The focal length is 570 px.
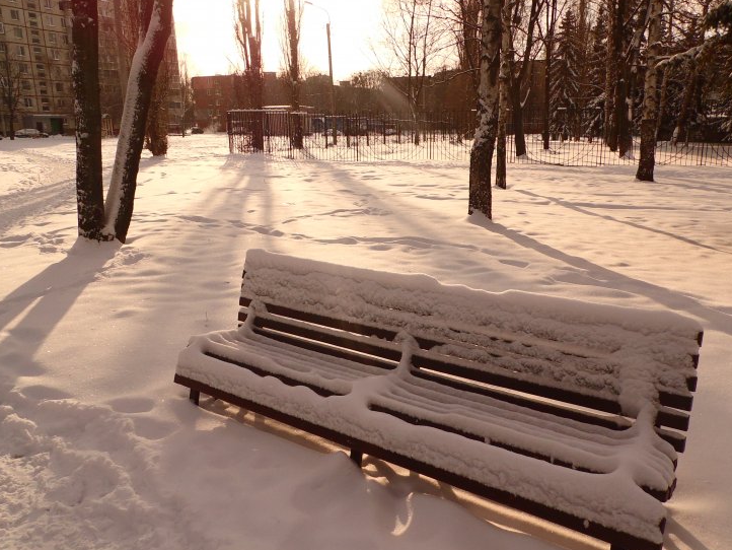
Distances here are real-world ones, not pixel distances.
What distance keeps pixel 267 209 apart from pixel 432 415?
31.4 ft

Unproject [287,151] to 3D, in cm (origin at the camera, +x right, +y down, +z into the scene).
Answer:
(-423, -667, 3125)

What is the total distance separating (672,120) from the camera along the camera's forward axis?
41429 mm

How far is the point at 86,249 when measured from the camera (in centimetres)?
801

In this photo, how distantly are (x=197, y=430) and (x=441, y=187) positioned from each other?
42.3 feet

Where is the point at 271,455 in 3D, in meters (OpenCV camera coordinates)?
(-0.54, 1.04, 3.31)

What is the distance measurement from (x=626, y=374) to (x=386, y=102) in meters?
72.9

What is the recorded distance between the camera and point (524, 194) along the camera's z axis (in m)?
14.0

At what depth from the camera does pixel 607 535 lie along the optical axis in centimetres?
223

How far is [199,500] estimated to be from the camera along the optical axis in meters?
2.91

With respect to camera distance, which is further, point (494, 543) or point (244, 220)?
point (244, 220)

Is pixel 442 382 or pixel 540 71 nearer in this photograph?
pixel 442 382

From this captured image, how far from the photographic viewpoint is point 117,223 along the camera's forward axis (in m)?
8.30

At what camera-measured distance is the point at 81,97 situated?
7.62 meters

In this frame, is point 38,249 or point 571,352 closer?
point 571,352

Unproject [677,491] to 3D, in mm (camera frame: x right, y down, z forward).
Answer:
(1642, 1140, 2951)

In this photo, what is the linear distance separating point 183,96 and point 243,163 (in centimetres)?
6263

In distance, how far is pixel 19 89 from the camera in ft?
220

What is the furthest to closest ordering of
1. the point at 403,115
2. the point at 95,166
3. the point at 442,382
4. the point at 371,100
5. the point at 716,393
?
the point at 371,100
the point at 403,115
the point at 95,166
the point at 716,393
the point at 442,382

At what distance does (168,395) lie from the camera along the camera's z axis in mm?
4071

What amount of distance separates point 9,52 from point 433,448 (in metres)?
94.2

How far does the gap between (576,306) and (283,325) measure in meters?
1.97

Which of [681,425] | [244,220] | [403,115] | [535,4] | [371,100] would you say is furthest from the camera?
[371,100]
